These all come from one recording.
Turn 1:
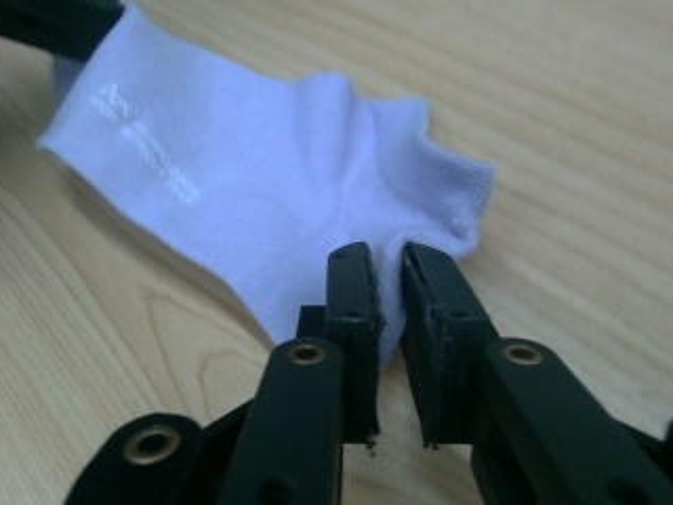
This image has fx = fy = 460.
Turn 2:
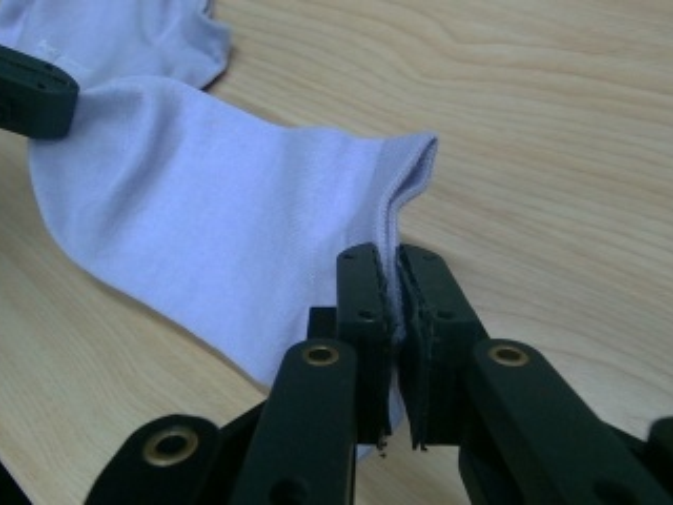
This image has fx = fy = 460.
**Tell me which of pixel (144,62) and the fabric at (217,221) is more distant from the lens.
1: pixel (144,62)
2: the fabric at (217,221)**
1

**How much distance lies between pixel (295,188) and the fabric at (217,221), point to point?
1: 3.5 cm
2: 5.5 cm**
1

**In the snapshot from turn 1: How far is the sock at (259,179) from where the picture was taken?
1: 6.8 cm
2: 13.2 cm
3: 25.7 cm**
2

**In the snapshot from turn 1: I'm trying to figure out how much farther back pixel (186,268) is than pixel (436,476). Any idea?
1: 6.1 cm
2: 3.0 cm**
2

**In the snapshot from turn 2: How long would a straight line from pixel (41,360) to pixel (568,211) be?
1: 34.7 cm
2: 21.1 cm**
2

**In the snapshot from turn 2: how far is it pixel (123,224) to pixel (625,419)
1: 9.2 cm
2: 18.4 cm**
2

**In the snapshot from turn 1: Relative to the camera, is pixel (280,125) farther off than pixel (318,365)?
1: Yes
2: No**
1

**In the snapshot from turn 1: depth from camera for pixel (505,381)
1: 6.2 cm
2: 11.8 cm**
1

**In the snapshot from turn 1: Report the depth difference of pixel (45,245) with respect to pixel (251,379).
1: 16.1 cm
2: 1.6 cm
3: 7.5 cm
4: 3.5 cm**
4

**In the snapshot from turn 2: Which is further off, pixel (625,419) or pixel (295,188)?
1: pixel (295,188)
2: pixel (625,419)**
1

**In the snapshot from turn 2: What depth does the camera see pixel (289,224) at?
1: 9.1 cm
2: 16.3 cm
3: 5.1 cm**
2

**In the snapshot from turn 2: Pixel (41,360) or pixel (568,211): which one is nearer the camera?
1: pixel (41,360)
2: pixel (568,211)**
2

